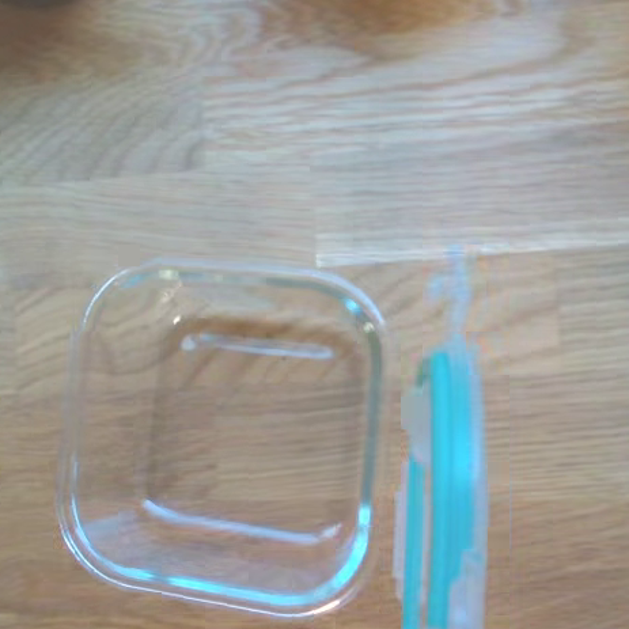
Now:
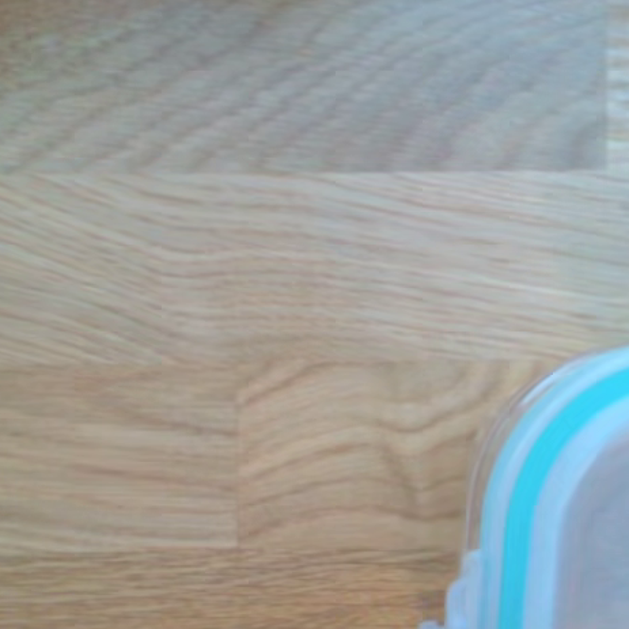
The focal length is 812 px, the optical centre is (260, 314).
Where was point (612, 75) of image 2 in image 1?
[205, 115]
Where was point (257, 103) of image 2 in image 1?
[24, 150]
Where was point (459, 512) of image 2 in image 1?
[132, 368]
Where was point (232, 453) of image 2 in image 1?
[13, 340]
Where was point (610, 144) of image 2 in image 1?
[207, 153]
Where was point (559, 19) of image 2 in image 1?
[177, 87]
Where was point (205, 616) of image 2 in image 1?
out of view
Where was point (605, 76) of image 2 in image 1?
[202, 116]
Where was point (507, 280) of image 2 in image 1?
[155, 234]
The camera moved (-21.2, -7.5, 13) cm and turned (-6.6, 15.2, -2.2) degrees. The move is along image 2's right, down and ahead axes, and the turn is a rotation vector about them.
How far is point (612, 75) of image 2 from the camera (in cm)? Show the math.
In image 1: (205, 115)
Lens distortion: small
Corrected for the turn = (205, 115) rotated by (6.6, -15.2, 2.2) degrees = (-17, -9)
Parallax in x = -17 - 612 = -629 px
Pixels from centre = -17 - 260 = -277 px
Depth = (focal length * move right - pixels from centre * move ahead) / parallax = (812 * (-21.2) - (-277) * 13) / (-629) = (-17214.4 - (-3601)) / (-629) = -13613.4 / (-629) = 21.6 cm
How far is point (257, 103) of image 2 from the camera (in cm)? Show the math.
In image 1: (24, 150)
Lens distortion: small
Corrected for the turn = (24, 150) rotated by (6.6, -15.2, 2.2) degrees = (-239, 6)
Parallax in x = -239 - 257 = -496 px
Pixels from centre = -239 - 260 = -499 px
Depth = (focal length * move right - pixels from centre * move ahead) / parallax = (812 * (-21.2) - (-499) * 13) / (-496) = (-17214.4 - (-6487)) / (-496) = -10727.4 / (-496) = 21.6 cm
